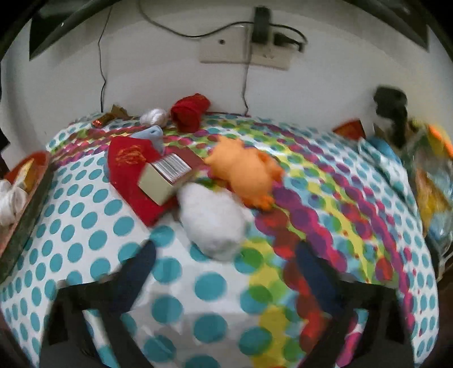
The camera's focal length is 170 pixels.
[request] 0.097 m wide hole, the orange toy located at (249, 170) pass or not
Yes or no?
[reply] yes
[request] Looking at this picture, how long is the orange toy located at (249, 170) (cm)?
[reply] around 7.1 cm
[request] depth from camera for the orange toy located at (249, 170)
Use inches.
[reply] around 6.1 in
